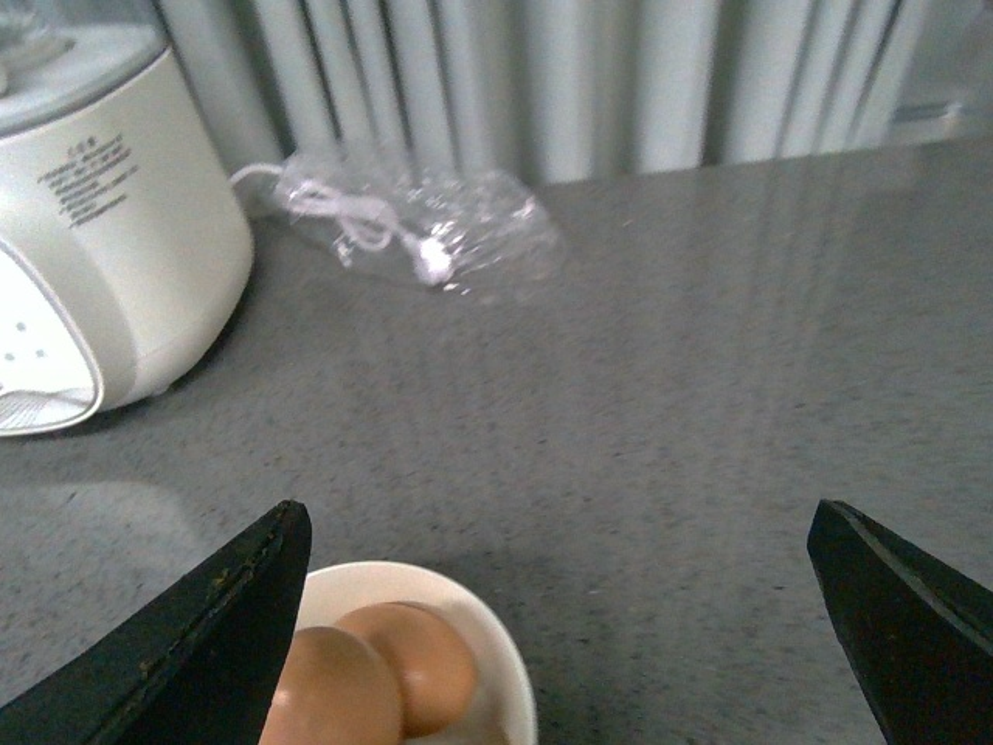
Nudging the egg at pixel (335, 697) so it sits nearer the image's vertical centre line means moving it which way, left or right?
right
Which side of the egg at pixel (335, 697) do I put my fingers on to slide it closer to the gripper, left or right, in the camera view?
left
